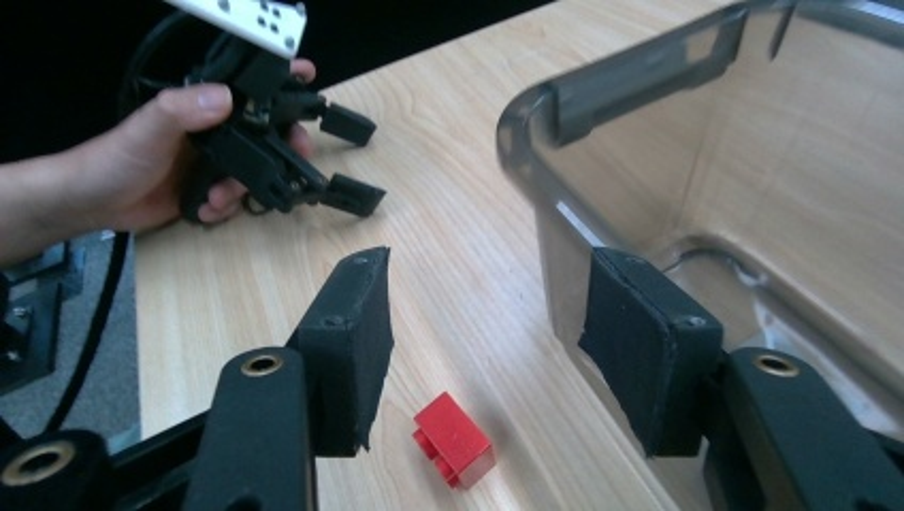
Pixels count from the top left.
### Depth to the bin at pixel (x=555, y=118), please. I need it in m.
Seen from the camera, the bin at pixel (x=555, y=118) lies at a depth of 0.183 m.

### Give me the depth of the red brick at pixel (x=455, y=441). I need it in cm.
The red brick at pixel (x=455, y=441) is at a depth of 19.4 cm.

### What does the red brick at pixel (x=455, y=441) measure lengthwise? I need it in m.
Physically, the red brick at pixel (x=455, y=441) is about 0.039 m in length.

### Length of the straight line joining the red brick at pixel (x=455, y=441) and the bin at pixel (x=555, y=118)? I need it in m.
The bin at pixel (x=555, y=118) lies at a distance from the red brick at pixel (x=455, y=441) of about 0.139 m.

